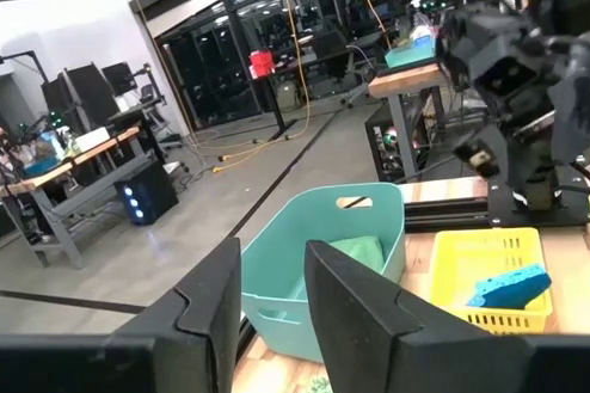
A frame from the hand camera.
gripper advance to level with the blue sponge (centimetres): 25.6
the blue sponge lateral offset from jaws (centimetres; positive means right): 27.5
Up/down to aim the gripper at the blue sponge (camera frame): down
